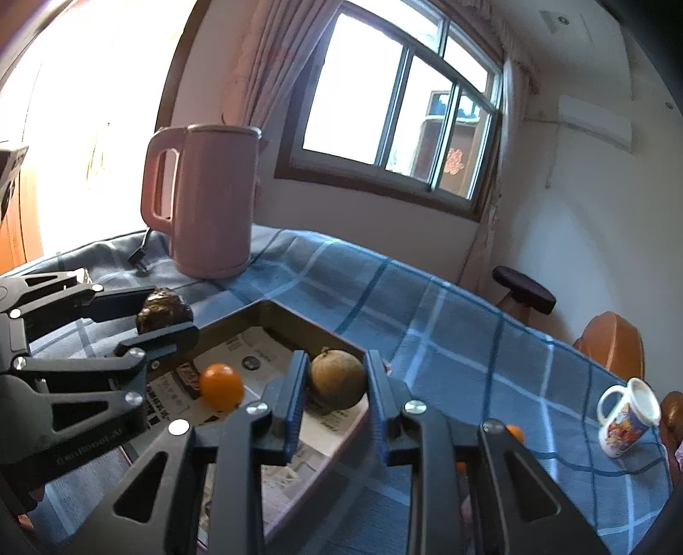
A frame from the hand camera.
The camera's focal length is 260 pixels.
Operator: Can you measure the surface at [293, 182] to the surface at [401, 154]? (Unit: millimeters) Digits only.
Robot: 803
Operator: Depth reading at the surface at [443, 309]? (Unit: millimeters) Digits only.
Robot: 358
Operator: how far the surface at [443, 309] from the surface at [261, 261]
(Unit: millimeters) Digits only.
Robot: 307
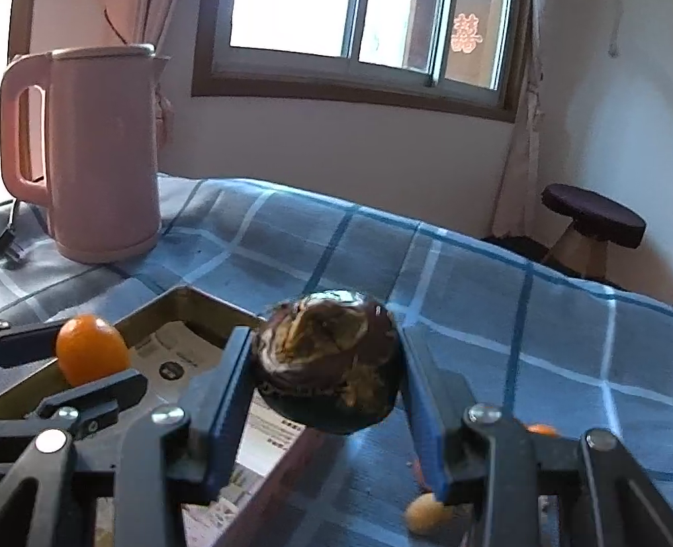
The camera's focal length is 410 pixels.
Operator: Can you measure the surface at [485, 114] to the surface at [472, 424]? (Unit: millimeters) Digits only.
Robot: 2215
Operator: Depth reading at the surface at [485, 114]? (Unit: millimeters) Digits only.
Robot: 1956
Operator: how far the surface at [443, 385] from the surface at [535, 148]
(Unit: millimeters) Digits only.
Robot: 2522
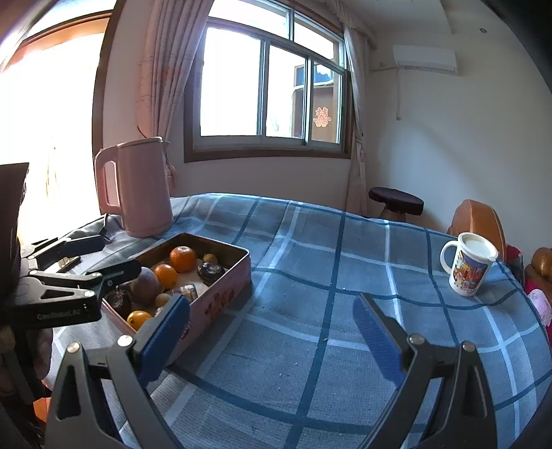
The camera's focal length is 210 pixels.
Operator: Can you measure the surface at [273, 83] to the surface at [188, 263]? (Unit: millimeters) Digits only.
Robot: 1705
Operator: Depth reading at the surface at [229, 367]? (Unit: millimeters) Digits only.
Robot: 184
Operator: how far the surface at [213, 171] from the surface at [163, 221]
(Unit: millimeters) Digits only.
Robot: 915
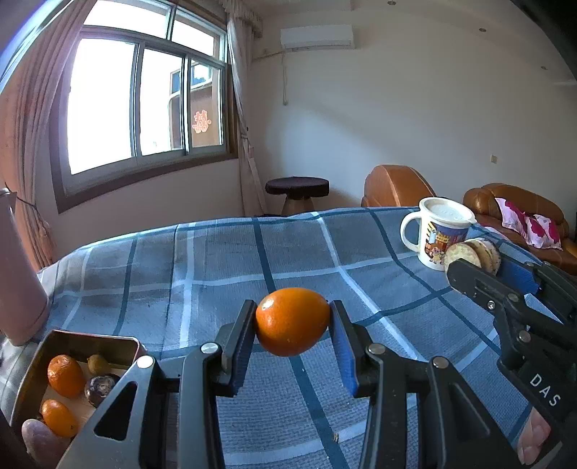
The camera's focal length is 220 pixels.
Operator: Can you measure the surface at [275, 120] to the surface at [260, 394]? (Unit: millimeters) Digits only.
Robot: 2609
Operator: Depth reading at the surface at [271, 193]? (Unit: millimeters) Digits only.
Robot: 2032
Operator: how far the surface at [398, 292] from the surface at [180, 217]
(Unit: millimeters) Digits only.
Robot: 1602
